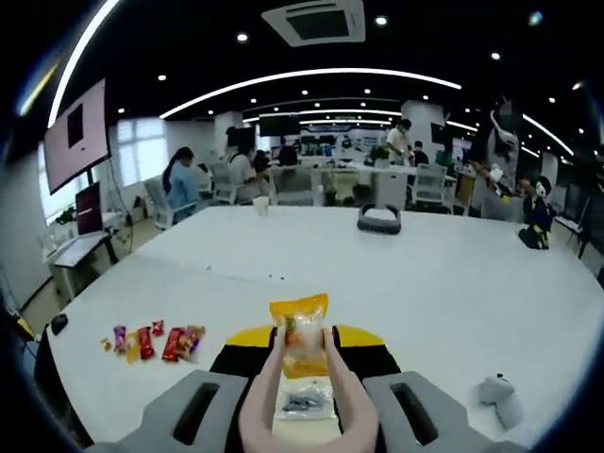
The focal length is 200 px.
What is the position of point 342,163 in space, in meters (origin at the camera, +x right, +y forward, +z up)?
(0.571, 2.928, 1.084)

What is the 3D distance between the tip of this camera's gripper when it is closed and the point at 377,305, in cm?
30.2

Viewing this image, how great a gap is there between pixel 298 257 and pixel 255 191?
2.12 m

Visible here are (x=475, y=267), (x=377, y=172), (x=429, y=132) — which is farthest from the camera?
(x=429, y=132)

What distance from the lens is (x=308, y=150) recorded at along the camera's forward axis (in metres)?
5.37

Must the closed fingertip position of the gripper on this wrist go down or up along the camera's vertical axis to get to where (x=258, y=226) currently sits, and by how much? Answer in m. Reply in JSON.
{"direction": "up", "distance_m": 0.088}

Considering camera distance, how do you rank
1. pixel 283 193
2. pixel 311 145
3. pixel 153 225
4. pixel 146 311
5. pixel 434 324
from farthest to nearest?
pixel 311 145
pixel 153 225
pixel 283 193
pixel 146 311
pixel 434 324

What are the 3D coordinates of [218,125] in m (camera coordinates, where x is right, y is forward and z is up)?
(-2.744, 5.249, 3.453)

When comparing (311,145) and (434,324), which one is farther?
(311,145)

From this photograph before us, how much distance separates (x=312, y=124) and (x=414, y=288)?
5.76m

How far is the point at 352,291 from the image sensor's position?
1.406 feet

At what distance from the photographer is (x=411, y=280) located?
43.7 cm

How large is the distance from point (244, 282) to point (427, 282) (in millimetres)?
456

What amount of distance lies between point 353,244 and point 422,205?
2211mm

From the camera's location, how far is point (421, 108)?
12.721ft

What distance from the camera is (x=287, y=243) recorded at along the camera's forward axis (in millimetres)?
662

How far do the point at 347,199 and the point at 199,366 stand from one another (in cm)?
368.0

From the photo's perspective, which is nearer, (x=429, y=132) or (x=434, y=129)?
(x=434, y=129)

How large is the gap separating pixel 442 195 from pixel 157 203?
11.330ft

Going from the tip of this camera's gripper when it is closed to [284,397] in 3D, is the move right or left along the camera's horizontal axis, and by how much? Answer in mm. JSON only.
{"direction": "left", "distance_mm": 40}

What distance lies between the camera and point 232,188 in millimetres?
2252

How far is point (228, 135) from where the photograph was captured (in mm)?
3564

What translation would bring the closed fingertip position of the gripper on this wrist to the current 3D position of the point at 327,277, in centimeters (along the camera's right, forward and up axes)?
(4.2, 35.3, -5.3)

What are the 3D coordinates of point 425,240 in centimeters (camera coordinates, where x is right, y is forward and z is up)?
(42.7, 62.3, -2.2)

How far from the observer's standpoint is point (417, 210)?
2.24 m

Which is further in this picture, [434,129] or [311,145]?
[311,145]

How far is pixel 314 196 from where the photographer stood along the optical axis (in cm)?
201.6
